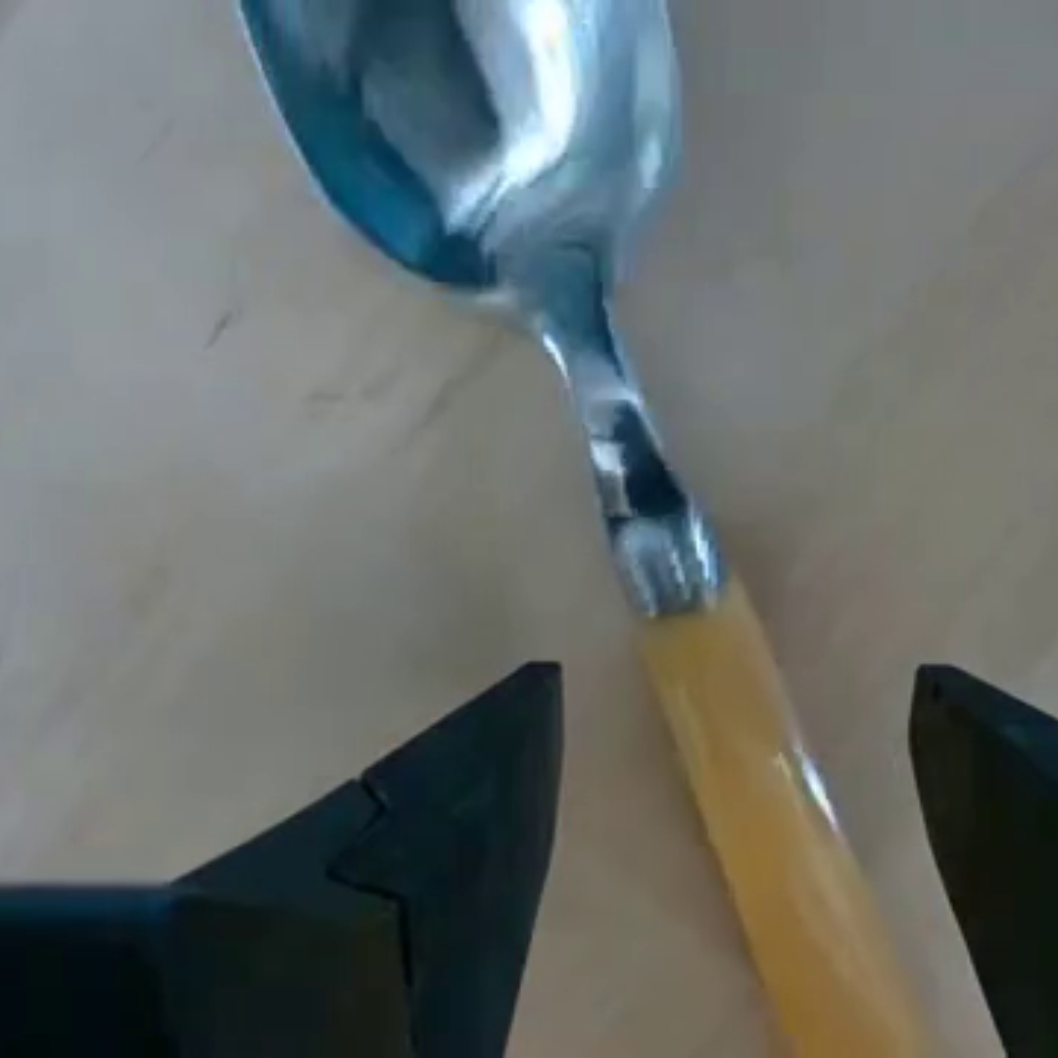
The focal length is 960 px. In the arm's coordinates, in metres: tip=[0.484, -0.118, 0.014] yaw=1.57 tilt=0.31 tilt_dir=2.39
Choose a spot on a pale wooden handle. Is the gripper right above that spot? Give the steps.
Pale wooden handle: at (745, 794)
Where the gripper would land: (720, 691)
Offset right in the picture: about 0.003 m
Offset up in the picture: about -0.014 m
Picture right, in the arm's axes = (cos(yaw), sin(yaw)) = (cos(1.57), sin(1.57)) = (0.001, 1.000)
Picture up, in the arm's axes = (-sin(yaw), cos(yaw)) = (-1.000, 0.001)
Move = offset right * picture right + offset up * picture up = 0.003 * (0.001, 1.000) + (-0.014) * (-1.000, 0.001) = (0.014, 0.003) m
Target = tip + move = (0.484, -0.118) + (0.014, 0.003) = (0.498, -0.115) m
Length of the move = sqrt(0.014^2 + 0.003^2) = 0.014 m
Lined up (within 0.02 m)? 0.014 < 0.02, so yes
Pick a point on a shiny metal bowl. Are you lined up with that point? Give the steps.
Shiny metal bowl: at (468, 133)
Where the gripper would land: (720, 691)
Offset right in the picture: about -0.028 m
Offset up in the picture: about 0.063 m
Picture right, in the arm's axes = (cos(yaw), sin(yaw)) = (cos(1.57), sin(1.57)) = (0.001, 1.000)
Picture up, in the arm's axes = (-sin(yaw), cos(yaw)) = (-1.000, 0.001)
Move = offset right * picture right + offset up * picture up = -0.028 * (0.001, 1.000) + 0.063 * (-1.000, 0.001) = (-0.063, -0.028) m
Target = tip + move = (0.484, -0.118) + (-0.063, -0.028) = (0.421, -0.146) m
Length of the move = sqrt((-0.063)^2 + (-0.028)^2) = 0.069 m
Lined up (within 0.02 m)? 0.069 >= 0.02, so no
